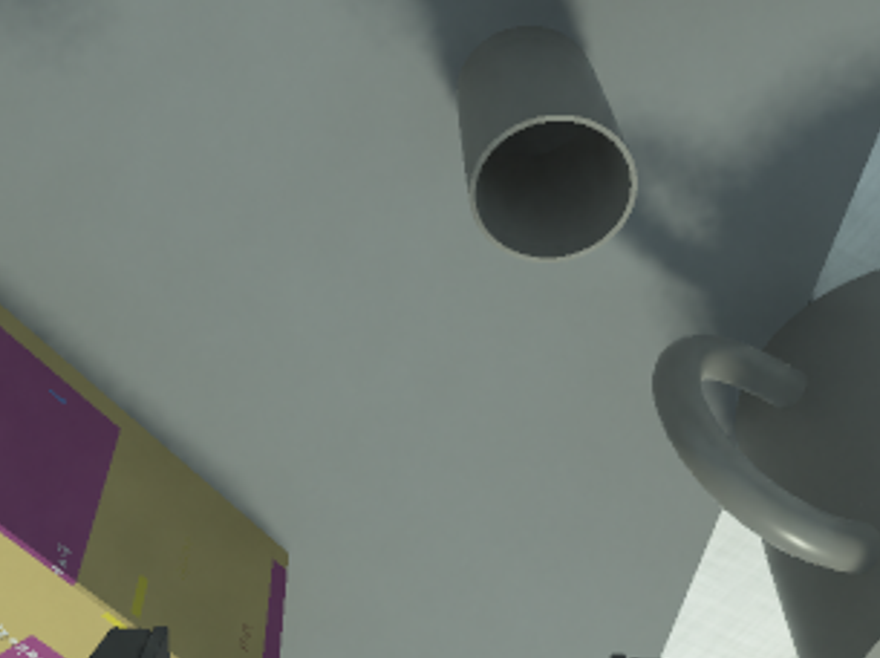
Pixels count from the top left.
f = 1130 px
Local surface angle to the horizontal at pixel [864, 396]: 87°
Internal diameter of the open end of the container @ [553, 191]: 2.9 cm
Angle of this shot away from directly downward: 36°
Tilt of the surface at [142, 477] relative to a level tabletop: 90°
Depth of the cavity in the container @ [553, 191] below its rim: 4.1 cm
